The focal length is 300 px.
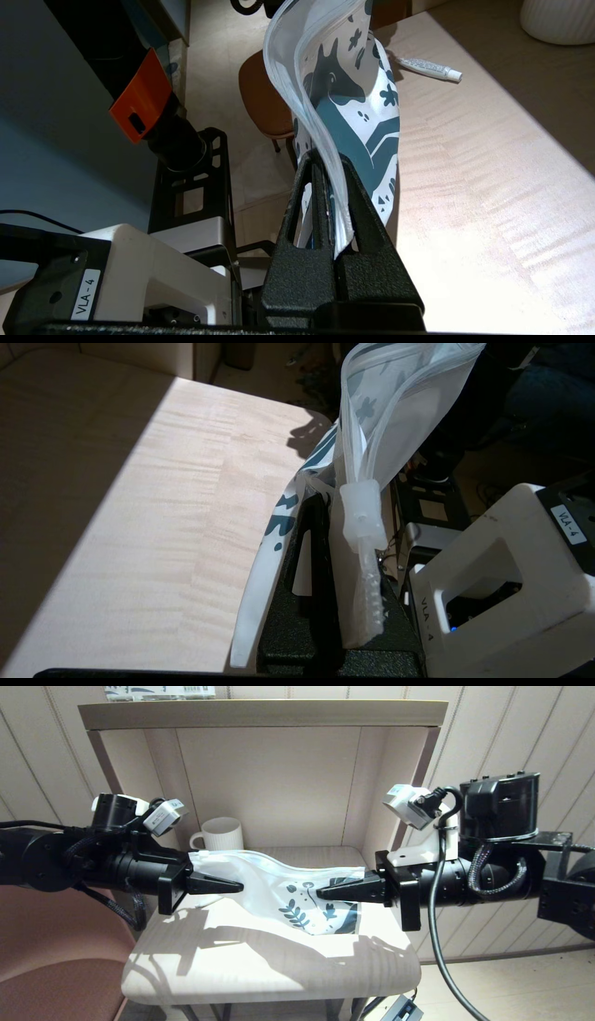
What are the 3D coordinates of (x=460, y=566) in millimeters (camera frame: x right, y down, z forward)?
(211, 72, 393)

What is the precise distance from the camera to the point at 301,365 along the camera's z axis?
7.032 feet

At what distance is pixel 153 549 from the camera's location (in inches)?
8.87

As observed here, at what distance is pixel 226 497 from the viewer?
0.28 metres

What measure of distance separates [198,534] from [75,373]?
245mm

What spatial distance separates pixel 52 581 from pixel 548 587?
394 mm

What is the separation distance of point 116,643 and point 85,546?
0.246ft

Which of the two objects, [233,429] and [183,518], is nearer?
[183,518]

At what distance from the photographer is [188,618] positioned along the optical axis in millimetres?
201

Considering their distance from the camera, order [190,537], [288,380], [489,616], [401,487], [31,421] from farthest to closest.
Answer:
1. [288,380]
2. [401,487]
3. [489,616]
4. [31,421]
5. [190,537]

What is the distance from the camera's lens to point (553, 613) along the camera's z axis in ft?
0.87

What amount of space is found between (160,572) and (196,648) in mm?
60

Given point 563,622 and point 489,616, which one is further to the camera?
point 489,616

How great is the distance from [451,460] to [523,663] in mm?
383

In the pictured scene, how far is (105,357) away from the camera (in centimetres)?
35.7

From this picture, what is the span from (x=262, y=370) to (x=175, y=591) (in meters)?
2.07

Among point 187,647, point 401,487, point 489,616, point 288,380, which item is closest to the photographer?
point 187,647

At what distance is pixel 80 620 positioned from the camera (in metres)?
0.18

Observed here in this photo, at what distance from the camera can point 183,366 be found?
14.35 inches

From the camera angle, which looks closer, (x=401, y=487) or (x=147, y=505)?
(x=147, y=505)

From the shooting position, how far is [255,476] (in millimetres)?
303

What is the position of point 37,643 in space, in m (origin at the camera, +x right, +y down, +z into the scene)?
(-0.147, 0.075, 0.171)

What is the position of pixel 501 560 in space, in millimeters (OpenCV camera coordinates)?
(251, 60, 371)
